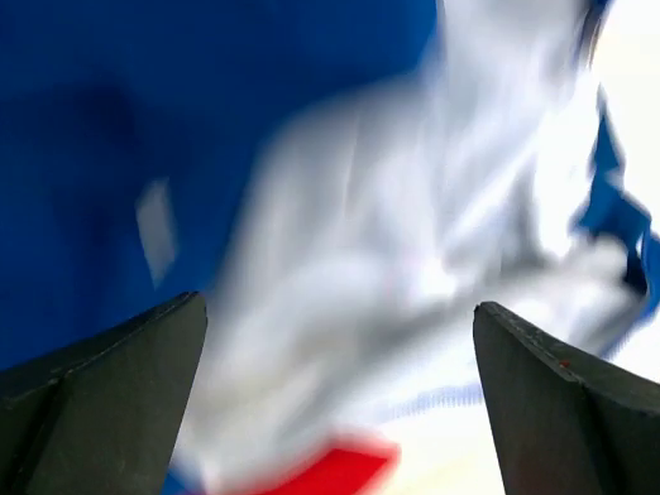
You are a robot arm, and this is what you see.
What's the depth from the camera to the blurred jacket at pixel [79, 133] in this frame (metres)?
0.180
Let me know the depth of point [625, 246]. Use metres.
0.452
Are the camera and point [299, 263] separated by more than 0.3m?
no
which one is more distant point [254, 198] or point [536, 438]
point [254, 198]
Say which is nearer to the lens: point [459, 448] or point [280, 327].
point [280, 327]
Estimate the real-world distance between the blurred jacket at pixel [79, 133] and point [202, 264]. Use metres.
0.069
